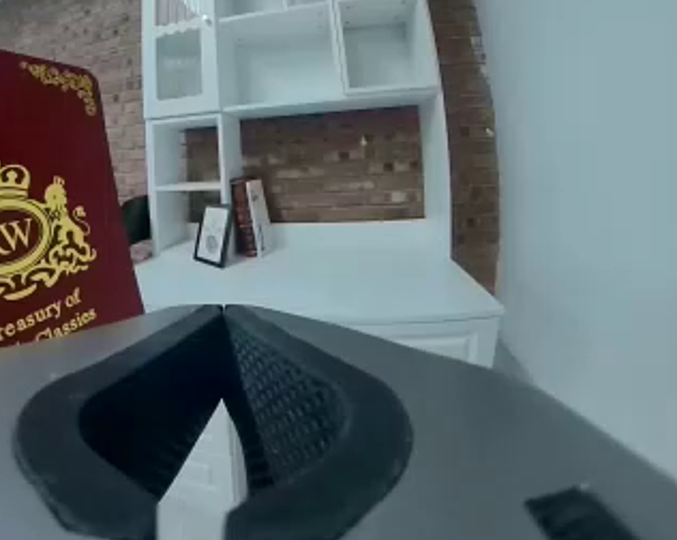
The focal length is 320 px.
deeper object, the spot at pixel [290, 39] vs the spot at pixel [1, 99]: the spot at pixel [290, 39]
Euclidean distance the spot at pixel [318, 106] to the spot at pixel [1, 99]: 1024 mm
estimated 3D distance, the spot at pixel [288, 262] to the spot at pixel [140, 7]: 1415 mm
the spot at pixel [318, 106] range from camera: 990 mm
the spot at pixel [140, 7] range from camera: 995 mm
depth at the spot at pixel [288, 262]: 1080 mm
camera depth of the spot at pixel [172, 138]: 1078 mm
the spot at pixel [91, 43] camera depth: 1039 mm
